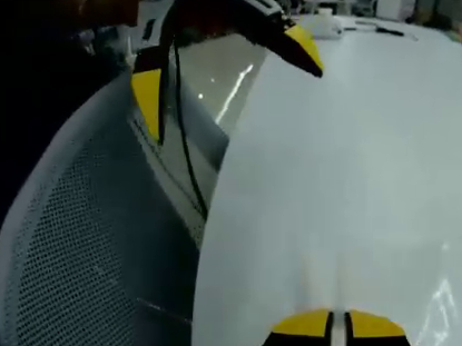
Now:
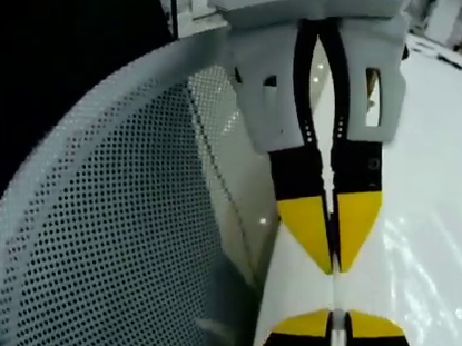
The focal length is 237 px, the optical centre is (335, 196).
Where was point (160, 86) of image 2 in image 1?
[103, 118]
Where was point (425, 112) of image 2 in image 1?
[355, 81]
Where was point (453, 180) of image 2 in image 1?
[381, 132]
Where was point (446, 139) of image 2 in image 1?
[376, 98]
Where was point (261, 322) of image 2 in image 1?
[197, 283]
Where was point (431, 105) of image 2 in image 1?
[362, 73]
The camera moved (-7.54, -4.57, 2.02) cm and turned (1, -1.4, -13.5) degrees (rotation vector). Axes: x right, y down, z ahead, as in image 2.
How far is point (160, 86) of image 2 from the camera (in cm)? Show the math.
Match in image 1: (103, 118)
Lens distortion: too large to triangulate
Estimated depth ≈ 12.4 cm
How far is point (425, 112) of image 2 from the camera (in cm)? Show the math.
Match in image 1: (355, 81)
Lens distortion: too large to triangulate
Estimated depth ≈ 42.7 cm
